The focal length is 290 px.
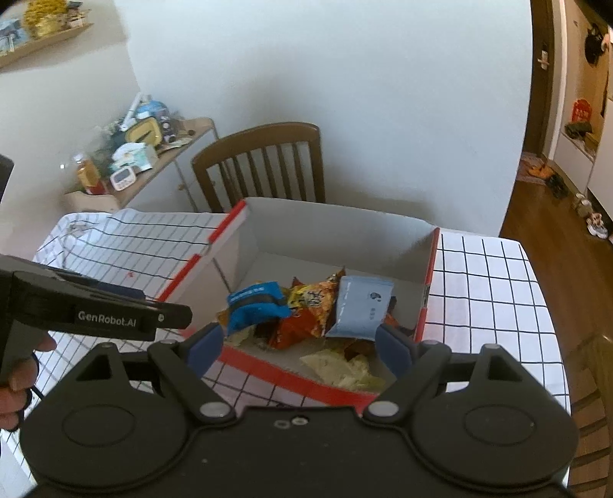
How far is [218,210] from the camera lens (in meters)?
1.03

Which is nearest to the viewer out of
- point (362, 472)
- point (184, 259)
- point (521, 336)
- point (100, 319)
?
point (362, 472)

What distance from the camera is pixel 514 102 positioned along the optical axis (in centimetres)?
70.3

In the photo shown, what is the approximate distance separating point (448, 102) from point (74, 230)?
130.1 centimetres

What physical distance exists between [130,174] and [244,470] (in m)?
0.96

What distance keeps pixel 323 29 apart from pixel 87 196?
0.95m

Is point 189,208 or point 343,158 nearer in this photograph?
point 189,208

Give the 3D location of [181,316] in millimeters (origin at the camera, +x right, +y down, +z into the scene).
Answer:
(-79, 37, 173)

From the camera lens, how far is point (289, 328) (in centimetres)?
33.1

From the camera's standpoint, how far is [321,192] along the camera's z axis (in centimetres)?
107.1

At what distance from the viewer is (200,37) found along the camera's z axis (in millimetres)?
812

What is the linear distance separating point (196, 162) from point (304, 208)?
64.6 cm

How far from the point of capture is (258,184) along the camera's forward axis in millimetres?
1038

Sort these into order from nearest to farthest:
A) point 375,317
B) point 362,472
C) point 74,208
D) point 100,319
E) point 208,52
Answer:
point 362,472 < point 100,319 < point 375,317 < point 74,208 < point 208,52

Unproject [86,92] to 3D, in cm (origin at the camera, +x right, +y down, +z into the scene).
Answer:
(-85.2, -66.5, 73.3)

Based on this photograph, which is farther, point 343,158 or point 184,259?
point 343,158

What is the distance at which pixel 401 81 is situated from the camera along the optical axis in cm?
80.9

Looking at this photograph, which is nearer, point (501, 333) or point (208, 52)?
point (501, 333)

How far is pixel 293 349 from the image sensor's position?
13.67 inches

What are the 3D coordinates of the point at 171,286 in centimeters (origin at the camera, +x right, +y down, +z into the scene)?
(-15.7, 3.1, 31.8)

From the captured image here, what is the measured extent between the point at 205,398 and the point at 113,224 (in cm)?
78.7

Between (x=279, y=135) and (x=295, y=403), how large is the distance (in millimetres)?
856

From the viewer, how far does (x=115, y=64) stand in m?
0.82
